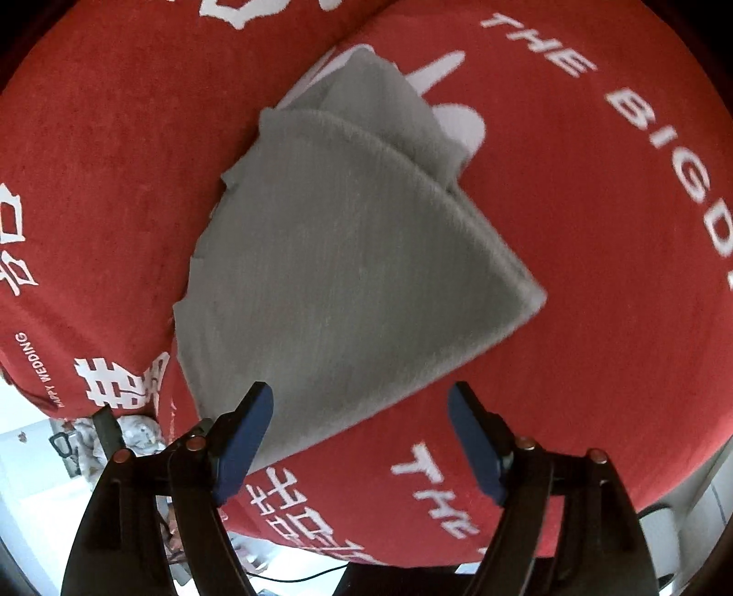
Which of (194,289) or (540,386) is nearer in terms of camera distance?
(540,386)

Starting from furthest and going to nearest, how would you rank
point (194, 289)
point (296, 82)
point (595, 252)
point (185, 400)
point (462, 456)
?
1. point (185, 400)
2. point (194, 289)
3. point (296, 82)
4. point (462, 456)
5. point (595, 252)

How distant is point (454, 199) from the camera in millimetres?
129

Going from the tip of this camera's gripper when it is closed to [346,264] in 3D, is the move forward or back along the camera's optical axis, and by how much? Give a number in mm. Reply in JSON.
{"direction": "forward", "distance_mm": 42}

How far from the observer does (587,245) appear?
4.03 inches

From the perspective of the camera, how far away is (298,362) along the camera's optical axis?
20.2 centimetres

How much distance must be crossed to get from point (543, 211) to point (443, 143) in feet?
0.208

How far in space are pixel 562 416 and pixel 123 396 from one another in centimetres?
92.2

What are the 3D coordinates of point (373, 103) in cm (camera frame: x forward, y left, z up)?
(14.9, -1.0, 14.0)

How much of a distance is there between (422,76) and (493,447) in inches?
8.44

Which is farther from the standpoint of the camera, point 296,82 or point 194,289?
point 194,289

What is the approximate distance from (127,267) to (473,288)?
39.7 cm

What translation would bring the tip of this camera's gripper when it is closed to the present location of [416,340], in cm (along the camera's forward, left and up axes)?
(2.1, -3.0, 2.2)

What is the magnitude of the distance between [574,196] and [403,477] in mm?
207

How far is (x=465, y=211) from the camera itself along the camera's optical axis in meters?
0.126

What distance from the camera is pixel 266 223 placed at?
0.216 m

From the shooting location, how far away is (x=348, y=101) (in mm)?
160

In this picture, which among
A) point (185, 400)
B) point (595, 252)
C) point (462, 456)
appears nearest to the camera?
point (595, 252)

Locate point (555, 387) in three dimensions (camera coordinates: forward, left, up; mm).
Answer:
(116, -101, -38)

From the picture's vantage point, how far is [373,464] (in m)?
0.192

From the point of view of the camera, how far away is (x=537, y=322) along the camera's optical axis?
0.396 feet

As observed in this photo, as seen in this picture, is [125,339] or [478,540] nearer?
[478,540]

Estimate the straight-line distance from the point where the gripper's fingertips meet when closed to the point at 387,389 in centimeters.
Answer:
3.9

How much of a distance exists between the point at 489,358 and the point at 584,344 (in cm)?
5.3

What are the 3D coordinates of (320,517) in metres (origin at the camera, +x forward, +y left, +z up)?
(0.253, 0.042, -0.227)

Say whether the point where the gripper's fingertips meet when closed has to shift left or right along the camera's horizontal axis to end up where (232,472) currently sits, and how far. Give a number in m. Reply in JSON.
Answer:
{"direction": "left", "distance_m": 0.039}

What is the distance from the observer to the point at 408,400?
166 mm
